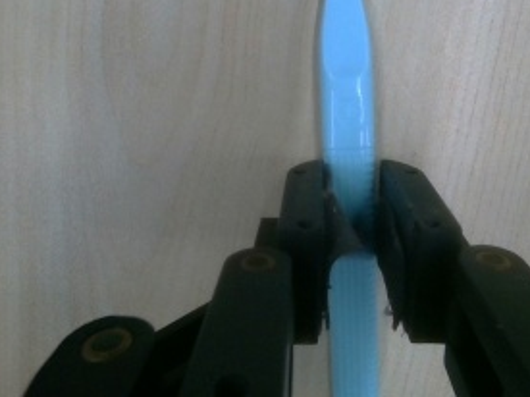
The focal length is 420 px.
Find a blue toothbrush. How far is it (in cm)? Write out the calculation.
Pixel: (347, 116)
Opposite edges: (326, 166), (374, 165)
Apparent size = √((374 - 326)² + (166 - 165)²) = 48 px
Physical size ≈ 1.1 cm
Depth = focal length · physical size / apparent size = 420 · 1.1 / 48 = 9.6 cm
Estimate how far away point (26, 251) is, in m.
0.117
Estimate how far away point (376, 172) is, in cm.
9.3
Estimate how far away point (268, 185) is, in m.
0.112
